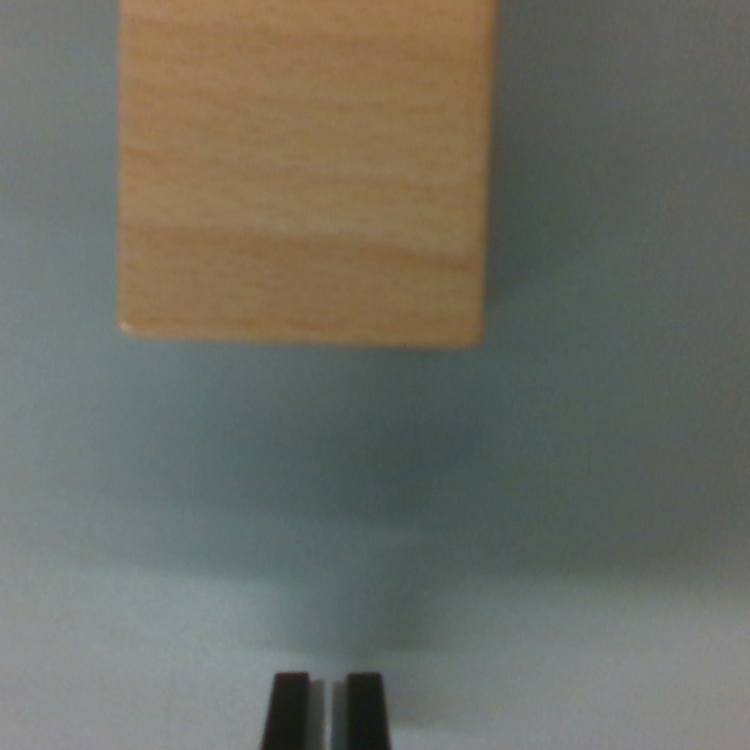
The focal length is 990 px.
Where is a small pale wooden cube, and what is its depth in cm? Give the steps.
Location: (304, 121)
Endpoints: (119, 153), (488, 161)
Size in the image = √((488 - 119)² + (161 - 153)²) = 369 px
Physical size ≈ 4.4 cm
Distance from the camera = focal length × physical size / size in the image = 990 × 4.4 / 369 = 11.8 cm
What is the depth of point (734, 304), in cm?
16.1
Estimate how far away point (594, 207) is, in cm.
16.1
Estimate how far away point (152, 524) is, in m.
0.166
